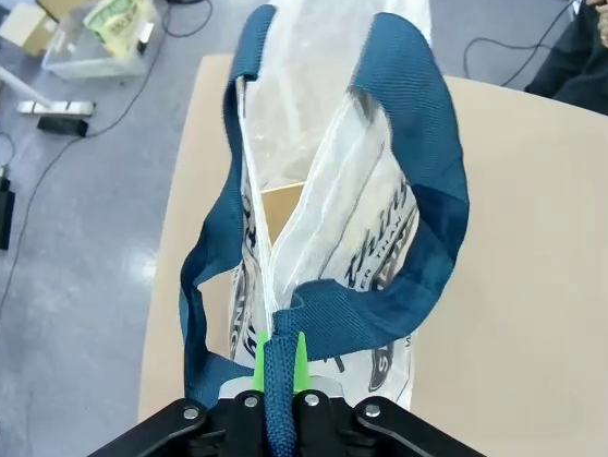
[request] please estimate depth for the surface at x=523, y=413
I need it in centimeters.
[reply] It's about 43.7 cm away.
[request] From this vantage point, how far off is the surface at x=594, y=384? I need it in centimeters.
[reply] Roughly 42.8 cm from the viewpoint.
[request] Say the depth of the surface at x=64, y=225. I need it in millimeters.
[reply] About 1470 mm.
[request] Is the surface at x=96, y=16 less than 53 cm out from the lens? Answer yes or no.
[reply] no
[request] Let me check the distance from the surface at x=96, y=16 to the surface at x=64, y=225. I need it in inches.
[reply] The distance is about 35.2 in.
